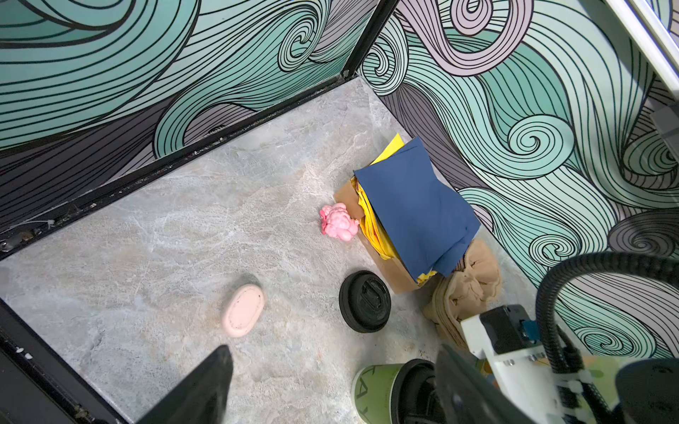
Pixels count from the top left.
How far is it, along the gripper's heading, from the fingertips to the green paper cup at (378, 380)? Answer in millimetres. About 117 millimetres
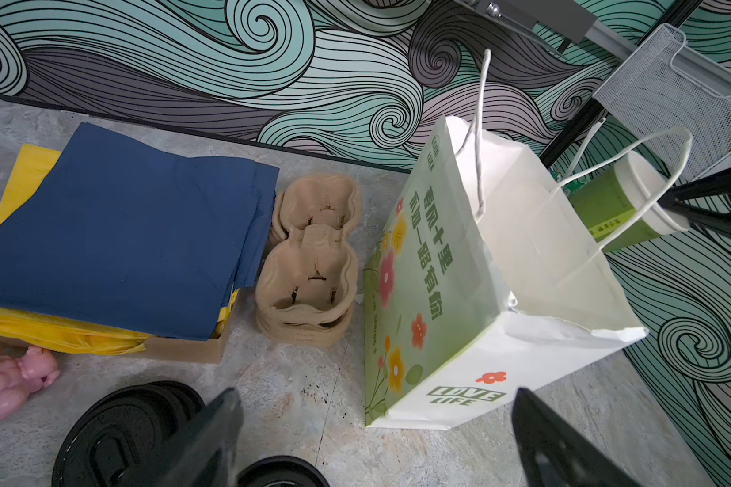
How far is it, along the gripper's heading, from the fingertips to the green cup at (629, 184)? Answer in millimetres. About 232 millimetres
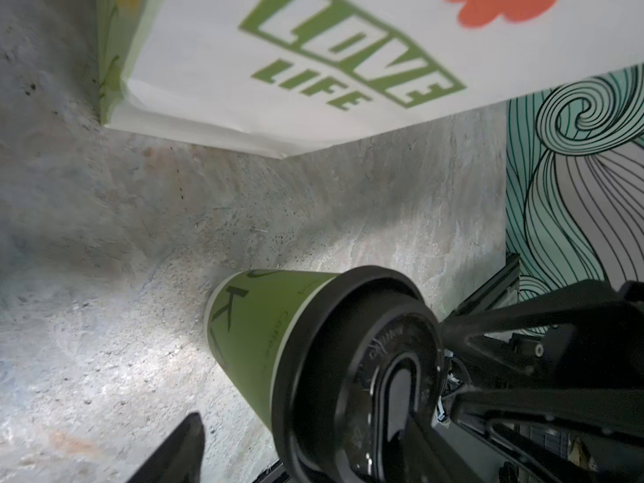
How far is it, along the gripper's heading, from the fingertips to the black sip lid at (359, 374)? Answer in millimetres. About 13 millimetres
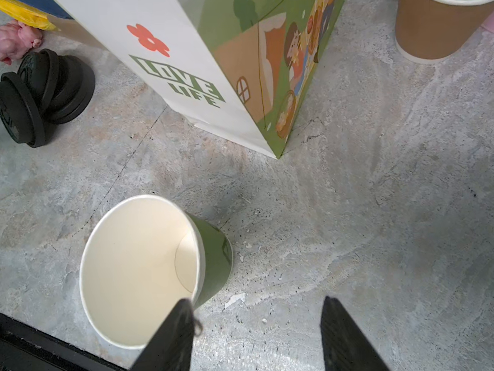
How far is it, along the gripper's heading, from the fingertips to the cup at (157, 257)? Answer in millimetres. About 135 millimetres
